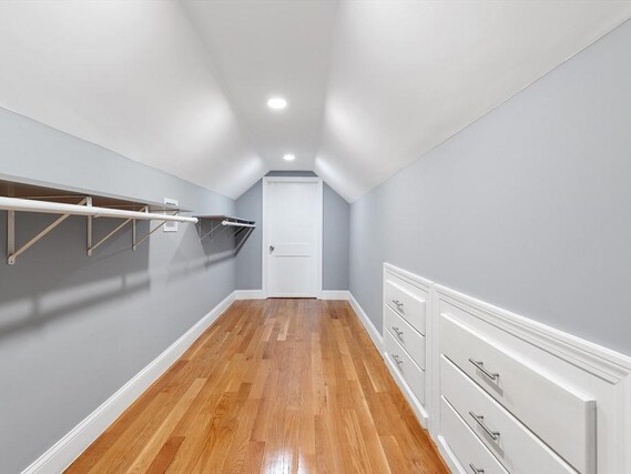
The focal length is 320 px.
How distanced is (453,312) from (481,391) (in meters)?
0.38

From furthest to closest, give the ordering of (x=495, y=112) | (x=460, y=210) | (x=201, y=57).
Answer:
(x=201, y=57) > (x=460, y=210) > (x=495, y=112)

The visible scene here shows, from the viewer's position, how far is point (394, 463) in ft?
5.17

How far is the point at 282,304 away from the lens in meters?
4.99

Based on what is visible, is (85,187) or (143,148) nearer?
(85,187)

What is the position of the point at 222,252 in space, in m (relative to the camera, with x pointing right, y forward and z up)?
(-1.31, 4.44, -0.22)

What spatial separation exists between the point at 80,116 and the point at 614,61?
1953 millimetres

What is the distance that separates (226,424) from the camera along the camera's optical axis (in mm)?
1872

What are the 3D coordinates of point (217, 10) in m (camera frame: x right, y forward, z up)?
(-0.48, 1.56, 1.12)

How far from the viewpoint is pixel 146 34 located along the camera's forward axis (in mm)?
1451

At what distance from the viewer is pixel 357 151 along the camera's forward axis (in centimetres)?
290

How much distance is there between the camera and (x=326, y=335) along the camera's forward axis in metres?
3.54

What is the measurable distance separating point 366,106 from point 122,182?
5.33 feet

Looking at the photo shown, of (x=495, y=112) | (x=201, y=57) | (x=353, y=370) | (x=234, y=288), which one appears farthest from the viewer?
(x=234, y=288)

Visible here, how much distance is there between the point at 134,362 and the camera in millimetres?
2120

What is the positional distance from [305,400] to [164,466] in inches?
36.2

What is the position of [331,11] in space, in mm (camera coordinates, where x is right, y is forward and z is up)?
(76, 1603, 1134)

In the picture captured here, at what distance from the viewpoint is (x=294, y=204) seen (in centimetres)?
546

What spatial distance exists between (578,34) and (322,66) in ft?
5.11

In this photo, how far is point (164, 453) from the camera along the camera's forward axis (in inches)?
63.6

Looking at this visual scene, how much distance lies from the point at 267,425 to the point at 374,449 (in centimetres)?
62

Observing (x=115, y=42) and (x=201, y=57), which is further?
(x=201, y=57)

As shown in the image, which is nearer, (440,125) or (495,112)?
(495,112)
